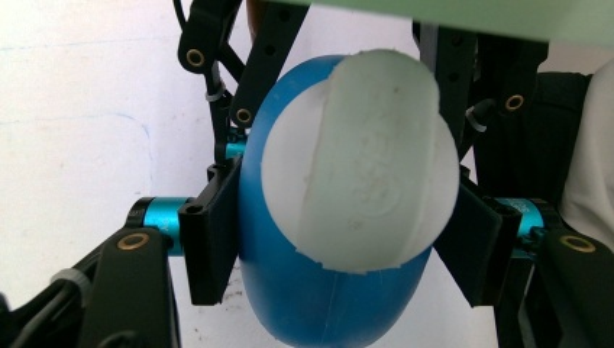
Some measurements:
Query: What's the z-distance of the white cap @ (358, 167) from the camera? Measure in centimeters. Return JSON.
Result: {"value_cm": 5.9}
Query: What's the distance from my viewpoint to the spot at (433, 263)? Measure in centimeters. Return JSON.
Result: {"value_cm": 28.5}
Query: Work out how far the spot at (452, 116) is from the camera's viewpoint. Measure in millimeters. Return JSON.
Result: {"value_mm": 126}
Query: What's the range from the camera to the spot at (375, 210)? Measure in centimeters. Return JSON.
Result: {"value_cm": 6.1}
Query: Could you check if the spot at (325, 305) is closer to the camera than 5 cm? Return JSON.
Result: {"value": false}
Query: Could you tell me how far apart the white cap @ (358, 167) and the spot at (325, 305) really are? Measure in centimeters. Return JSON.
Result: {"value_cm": 4.3}
